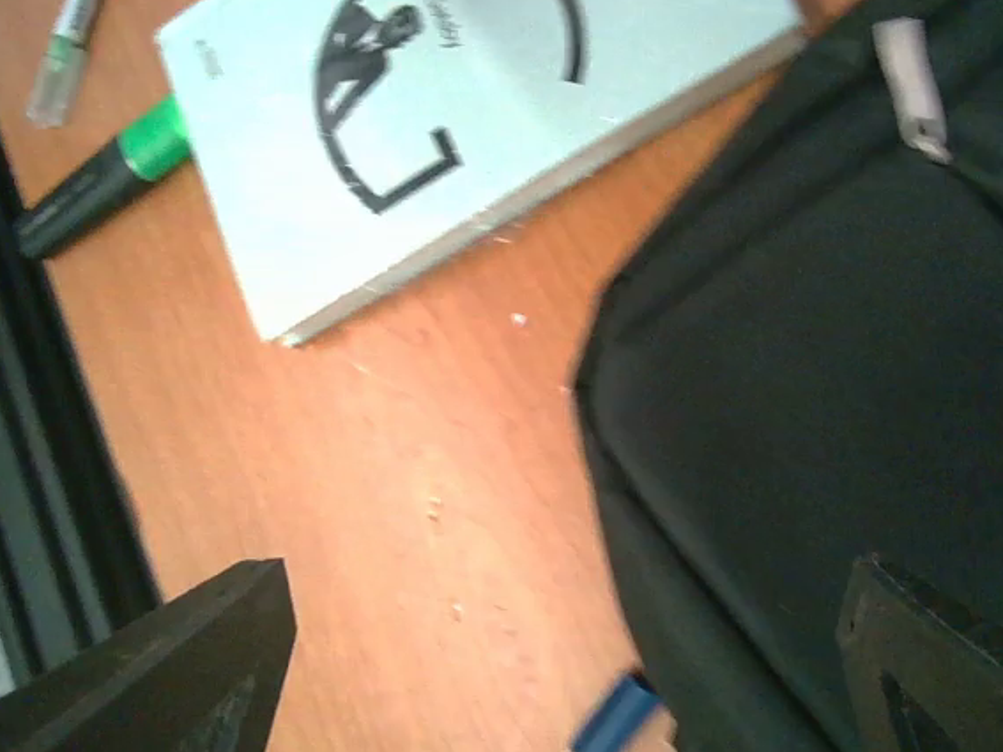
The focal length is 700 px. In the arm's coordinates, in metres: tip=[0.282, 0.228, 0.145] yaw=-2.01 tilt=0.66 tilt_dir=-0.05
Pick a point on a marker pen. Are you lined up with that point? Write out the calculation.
Marker pen: pixel (151, 147)
Spot straight below the gripper: (652, 544)
Offset right in the picture ≈ -0.217 m
Offset up in the picture ≈ 0.147 m
Picture right, in the arm's axes = (cos(yaw), sin(yaw)) = (cos(-2.01), sin(-2.01)) = (-0.425, -0.905)
Picture up, in the arm's axes = (-sin(yaw), cos(yaw)) = (0.905, -0.425)
Move = offset right × picture right + offset up × picture up = -0.217 × (-0.425, -0.905) + 0.147 × (0.905, -0.425) = (0.225, 0.134) m
New position = tip + move = (0.282, 0.228) + (0.225, 0.134) = (0.507, 0.362) m
Length of the move = √(0.225² + 0.134²) = 0.262 m
Lined up (within 0.02 m)? 0.262 ≥ 0.02, so no
